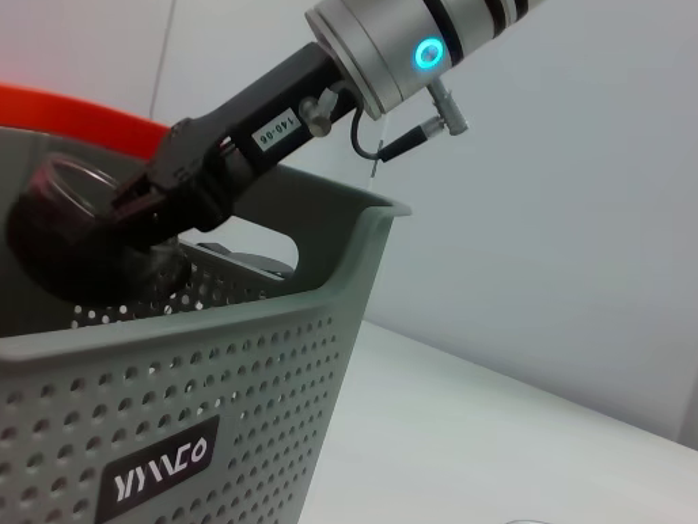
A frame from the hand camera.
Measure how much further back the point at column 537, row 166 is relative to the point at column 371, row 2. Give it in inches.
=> 20.0
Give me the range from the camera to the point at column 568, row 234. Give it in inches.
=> 34.1
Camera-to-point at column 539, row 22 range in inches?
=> 33.9
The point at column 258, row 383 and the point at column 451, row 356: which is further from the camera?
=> point at column 451, row 356
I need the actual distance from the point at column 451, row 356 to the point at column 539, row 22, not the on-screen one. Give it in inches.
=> 14.4
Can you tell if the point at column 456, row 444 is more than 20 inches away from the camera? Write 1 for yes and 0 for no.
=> 1
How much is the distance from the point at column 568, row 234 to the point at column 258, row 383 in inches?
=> 24.1
